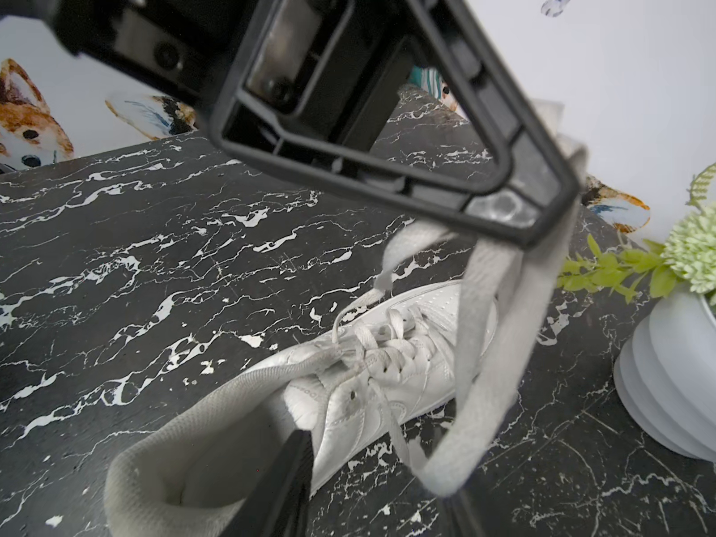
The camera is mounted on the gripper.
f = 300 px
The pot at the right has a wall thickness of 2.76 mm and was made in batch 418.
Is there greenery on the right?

Yes, there is.

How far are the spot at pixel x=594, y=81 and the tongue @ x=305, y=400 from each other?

Roughly 497 mm.

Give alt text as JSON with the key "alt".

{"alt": "A black gripper above a white lace-up shoe on a dark marble-patterned surface, with a potted plant to the right"}

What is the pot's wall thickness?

The pot's wall thickness is 2.76 mm.

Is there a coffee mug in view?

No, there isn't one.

